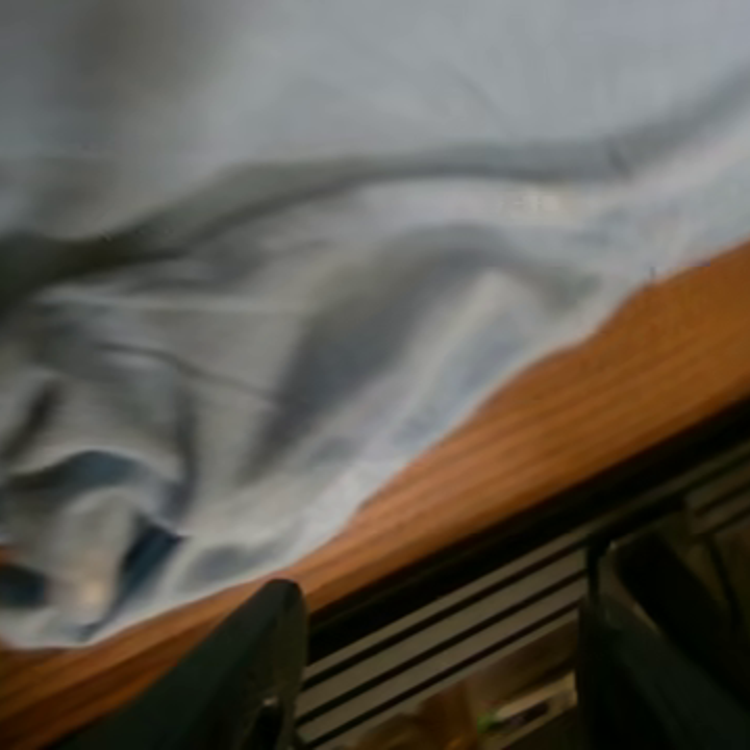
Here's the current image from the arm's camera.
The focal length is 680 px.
Prompt: Sighting down the gripper, is the grey garment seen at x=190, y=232 within 4.8 cm of that line? Yes or no?
Response: No

Prompt: how far forward along the gripper's axis is the grey garment relative to the finger tips
Use centimeters. A rough figure will do. Just the number.
Response: 8

